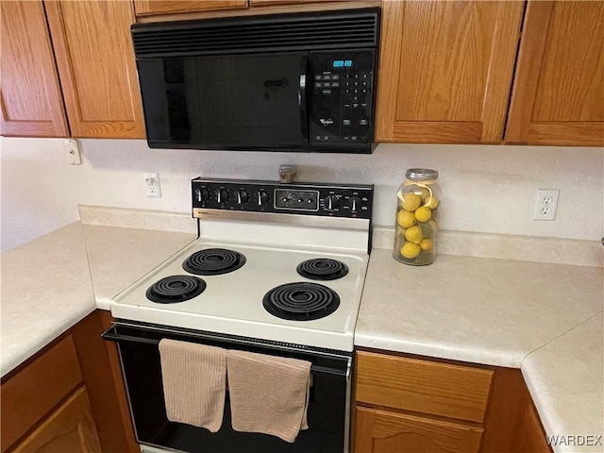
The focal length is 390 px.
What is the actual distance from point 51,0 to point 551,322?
170cm

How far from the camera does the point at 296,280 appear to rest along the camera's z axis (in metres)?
1.28

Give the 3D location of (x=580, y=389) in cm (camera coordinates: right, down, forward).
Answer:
(57, 33, 79)

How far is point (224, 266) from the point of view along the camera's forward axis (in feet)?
4.41

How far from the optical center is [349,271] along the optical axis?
1.33 meters

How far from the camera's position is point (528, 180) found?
4.31 ft

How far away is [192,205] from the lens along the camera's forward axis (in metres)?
1.59

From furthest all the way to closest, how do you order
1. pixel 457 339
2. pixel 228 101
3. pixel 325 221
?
pixel 325 221 → pixel 228 101 → pixel 457 339

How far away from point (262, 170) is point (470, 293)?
859 millimetres

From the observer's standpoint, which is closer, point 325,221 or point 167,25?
point 167,25

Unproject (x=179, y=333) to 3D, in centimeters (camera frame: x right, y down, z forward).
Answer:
(-35, 31, 111)

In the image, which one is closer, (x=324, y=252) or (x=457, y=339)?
(x=457, y=339)

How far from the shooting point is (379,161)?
1.41 metres

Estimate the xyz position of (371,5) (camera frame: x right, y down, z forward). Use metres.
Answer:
(0.18, -0.56, 0.99)

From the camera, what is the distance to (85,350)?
1.17 metres

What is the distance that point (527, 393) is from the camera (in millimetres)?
910

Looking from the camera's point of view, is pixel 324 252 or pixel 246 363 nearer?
pixel 246 363

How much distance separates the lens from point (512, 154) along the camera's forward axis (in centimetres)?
130

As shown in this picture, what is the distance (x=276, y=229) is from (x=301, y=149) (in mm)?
441

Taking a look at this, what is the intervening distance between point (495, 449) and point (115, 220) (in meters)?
1.64

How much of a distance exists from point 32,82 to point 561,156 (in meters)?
1.75

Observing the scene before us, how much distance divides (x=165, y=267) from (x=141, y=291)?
0.17m

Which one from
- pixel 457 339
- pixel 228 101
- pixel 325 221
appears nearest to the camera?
pixel 457 339
